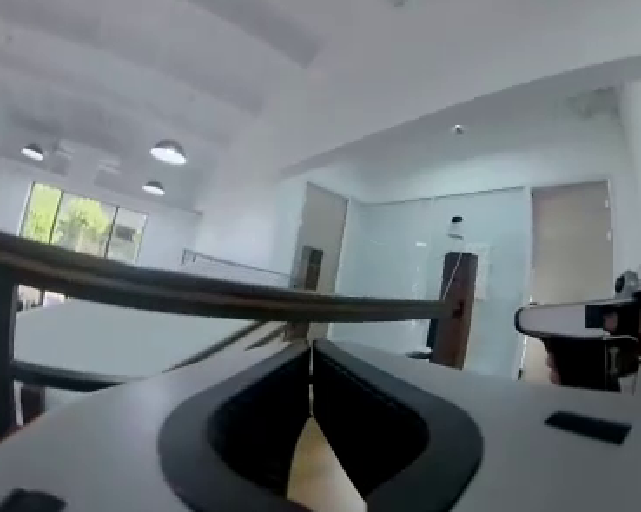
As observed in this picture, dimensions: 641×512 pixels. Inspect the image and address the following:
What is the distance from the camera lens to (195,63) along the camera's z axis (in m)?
3.004

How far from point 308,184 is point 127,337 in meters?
3.019

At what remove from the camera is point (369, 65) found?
2.055m

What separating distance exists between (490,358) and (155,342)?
3.417 metres

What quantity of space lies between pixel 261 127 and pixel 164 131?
110.29 inches

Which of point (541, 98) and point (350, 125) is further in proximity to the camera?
point (350, 125)

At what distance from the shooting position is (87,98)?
350.1cm

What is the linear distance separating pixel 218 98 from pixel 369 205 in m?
3.287

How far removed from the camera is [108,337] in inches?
61.83

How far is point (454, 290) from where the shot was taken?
136.2cm

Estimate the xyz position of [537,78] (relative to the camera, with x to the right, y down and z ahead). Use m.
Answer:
(1.199, -0.896, 0.991)

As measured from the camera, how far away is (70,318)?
1415 millimetres

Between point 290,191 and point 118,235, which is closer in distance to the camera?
point 290,191

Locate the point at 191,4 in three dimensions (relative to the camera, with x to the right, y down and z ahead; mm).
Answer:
(-1529, -2951, 2042)

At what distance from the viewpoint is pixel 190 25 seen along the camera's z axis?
7.649 feet

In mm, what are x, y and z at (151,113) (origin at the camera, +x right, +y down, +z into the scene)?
(-3444, -2807, 4228)

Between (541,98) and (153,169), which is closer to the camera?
(541,98)

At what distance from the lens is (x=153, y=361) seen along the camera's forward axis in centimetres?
175.6

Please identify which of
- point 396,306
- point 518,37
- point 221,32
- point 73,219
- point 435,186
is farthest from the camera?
point 73,219

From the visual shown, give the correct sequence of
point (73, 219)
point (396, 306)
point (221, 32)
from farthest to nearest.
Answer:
point (73, 219)
point (221, 32)
point (396, 306)

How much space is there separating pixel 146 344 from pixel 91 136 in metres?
6.098

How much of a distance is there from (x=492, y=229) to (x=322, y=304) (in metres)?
3.114

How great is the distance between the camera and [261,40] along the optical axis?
2.654m
